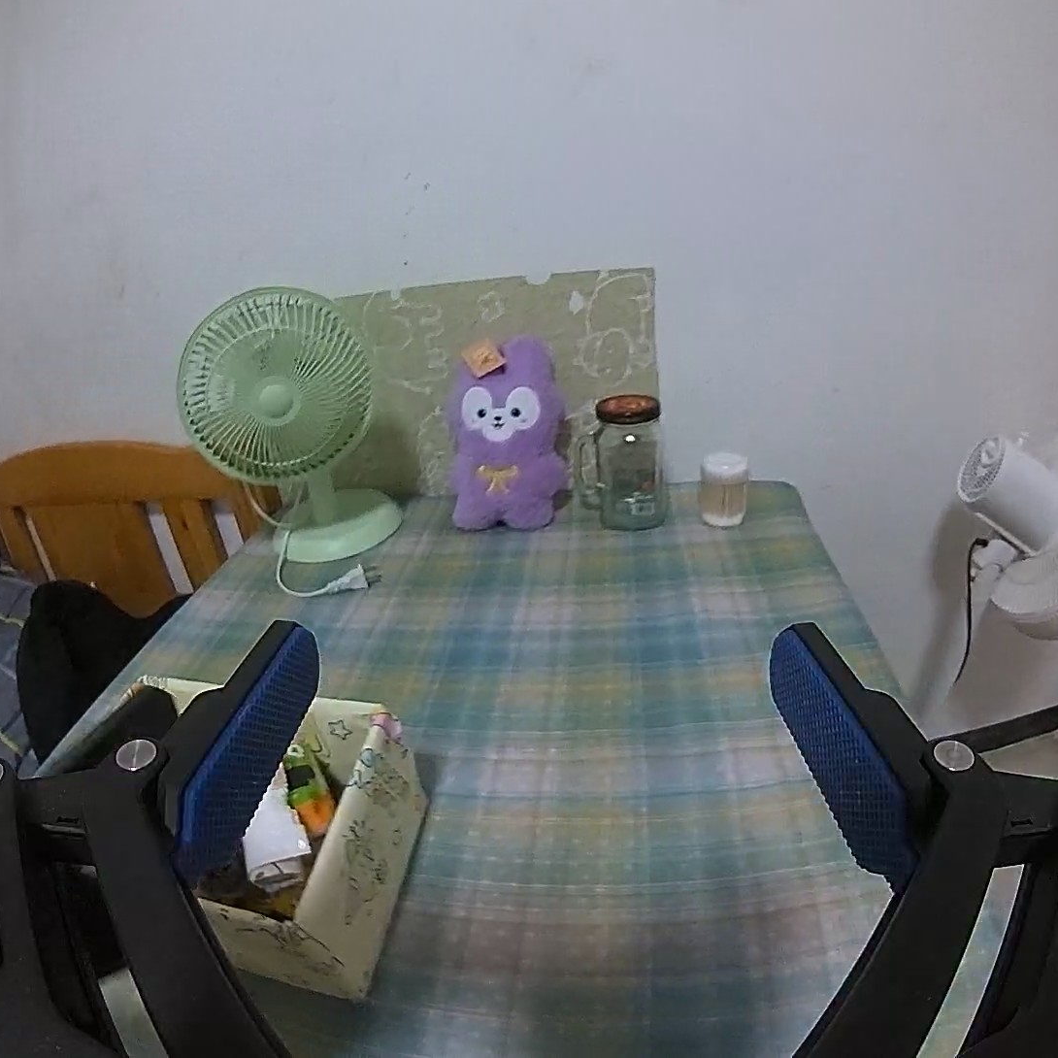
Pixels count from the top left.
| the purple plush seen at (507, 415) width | 119 millimetres. |
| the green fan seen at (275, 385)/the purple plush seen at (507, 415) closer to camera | The green fan. |
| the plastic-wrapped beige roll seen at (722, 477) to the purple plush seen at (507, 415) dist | 250 millimetres. |
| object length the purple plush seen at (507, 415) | 219 millimetres. |
